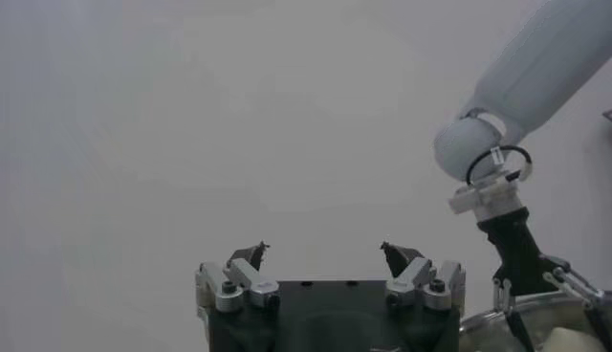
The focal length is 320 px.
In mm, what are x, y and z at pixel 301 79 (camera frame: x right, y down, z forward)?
(-15, -249, 806)

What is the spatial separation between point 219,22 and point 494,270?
91.4cm

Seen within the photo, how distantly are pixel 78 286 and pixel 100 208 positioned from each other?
0.170 m

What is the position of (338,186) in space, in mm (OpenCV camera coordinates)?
(73, 21, 761)

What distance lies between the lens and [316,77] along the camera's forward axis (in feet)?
2.664

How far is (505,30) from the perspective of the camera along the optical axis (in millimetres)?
902

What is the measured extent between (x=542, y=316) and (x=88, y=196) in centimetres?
89.1

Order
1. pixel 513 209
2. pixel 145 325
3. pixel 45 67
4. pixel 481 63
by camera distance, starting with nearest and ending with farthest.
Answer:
pixel 513 209 → pixel 145 325 → pixel 45 67 → pixel 481 63

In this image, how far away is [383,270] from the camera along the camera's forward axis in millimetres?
718

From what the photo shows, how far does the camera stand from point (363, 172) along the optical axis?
0.775 metres

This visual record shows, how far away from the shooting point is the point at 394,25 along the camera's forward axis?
861mm

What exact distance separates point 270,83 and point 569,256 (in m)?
0.862

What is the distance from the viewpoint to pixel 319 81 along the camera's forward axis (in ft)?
2.663

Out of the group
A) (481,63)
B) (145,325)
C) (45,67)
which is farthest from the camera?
(481,63)

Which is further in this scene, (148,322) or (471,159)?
(148,322)

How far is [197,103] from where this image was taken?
767 millimetres

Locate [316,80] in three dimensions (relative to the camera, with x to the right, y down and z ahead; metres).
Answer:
(0.024, -0.248, 0.811)

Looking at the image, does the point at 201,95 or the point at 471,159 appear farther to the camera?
the point at 201,95

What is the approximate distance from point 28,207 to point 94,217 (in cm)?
14.1

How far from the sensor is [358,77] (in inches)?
32.47

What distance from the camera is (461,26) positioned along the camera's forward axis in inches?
34.91

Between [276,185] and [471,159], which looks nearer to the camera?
[471,159]

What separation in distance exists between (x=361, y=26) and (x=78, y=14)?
72.3cm
